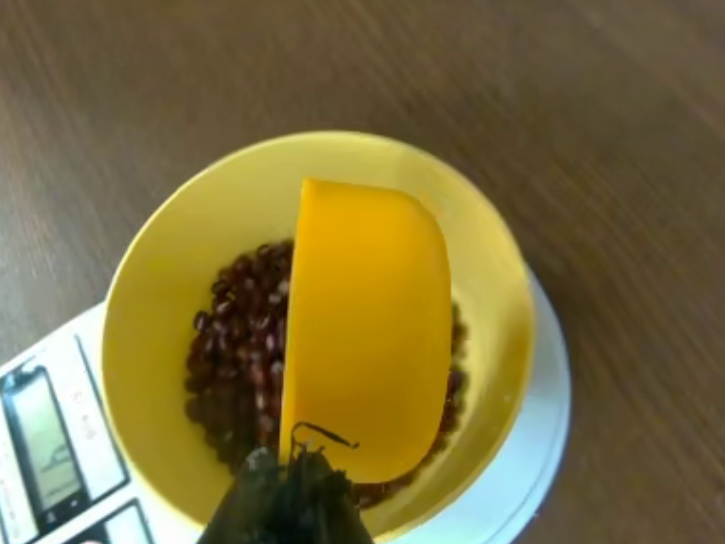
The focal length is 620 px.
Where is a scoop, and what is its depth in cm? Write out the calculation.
Location: (368, 330)
Opposite edges: (357, 482), (381, 188)
Apparent span = sqrt((381 - 357)^2 + (482 - 188)^2) = 295 px
True span ≈ 6.1 cm
Depth = focal length * true span / apparent span = 620 * 6.1 / 295 = 12.8 cm
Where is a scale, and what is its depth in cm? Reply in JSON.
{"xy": [90, 541], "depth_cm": 21.8}
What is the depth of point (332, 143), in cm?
19.0
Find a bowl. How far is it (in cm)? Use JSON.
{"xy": [229, 212], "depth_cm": 20.8}
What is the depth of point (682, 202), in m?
0.25
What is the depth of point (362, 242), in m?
0.12
